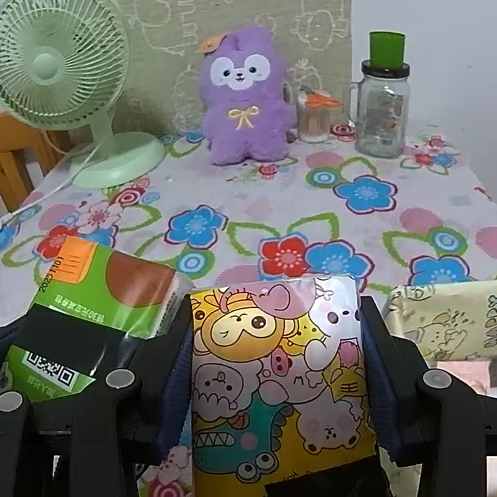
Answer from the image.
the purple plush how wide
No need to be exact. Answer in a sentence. To fit around the purple plush, the fingers should spread 5 inches.
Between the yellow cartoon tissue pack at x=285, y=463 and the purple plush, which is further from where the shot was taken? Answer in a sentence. Of the pair the purple plush and the yellow cartoon tissue pack at x=285, y=463, the one farther out is the purple plush.
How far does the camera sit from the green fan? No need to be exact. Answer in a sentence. The green fan has a depth from the camera of 15 inches.
